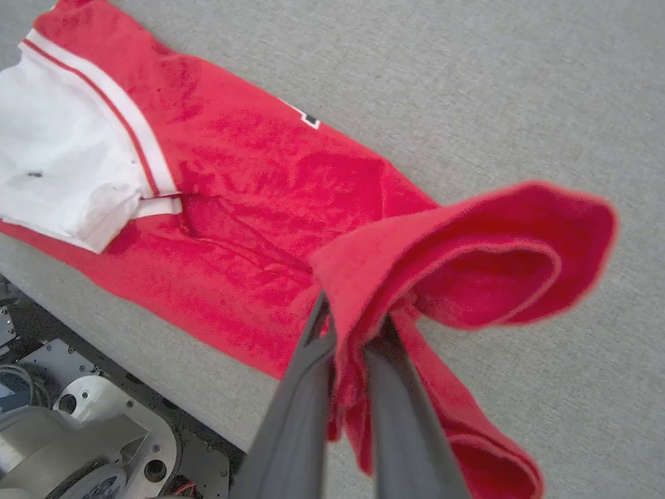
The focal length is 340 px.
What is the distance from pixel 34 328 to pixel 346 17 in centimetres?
51.5

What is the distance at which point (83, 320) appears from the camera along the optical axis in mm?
236

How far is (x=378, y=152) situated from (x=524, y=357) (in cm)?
14.6

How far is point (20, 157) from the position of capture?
0.220 m

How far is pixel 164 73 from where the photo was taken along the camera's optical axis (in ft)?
0.718

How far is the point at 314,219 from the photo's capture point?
19.9cm

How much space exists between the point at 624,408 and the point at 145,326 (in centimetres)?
28.9

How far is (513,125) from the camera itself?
0.202 meters

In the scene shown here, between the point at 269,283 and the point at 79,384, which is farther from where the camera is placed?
the point at 79,384

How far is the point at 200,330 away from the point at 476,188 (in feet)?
0.601

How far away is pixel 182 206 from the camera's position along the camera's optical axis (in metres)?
0.216

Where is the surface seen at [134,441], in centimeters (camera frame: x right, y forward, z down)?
(-22.6, 39.4, 22.0)

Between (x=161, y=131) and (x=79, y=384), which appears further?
(x=79, y=384)

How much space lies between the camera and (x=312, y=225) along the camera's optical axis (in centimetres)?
20.0

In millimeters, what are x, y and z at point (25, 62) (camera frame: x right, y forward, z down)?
(-204, 225, -124)

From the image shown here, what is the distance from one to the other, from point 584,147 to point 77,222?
299 millimetres

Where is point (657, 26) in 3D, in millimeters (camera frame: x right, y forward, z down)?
(224, 210, -154)

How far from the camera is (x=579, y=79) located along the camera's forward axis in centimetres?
20.4

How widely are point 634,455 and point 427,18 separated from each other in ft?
0.960

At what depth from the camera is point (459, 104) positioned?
0.207 metres

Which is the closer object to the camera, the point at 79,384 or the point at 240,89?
the point at 240,89
